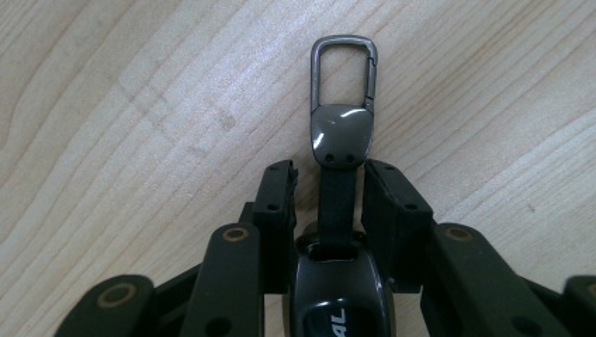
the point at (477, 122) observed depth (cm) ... 10.5
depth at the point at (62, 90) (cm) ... 10.9
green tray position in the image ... Green tray not visible.
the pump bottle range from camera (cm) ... Not in the image.
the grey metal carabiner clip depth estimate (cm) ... 10.4
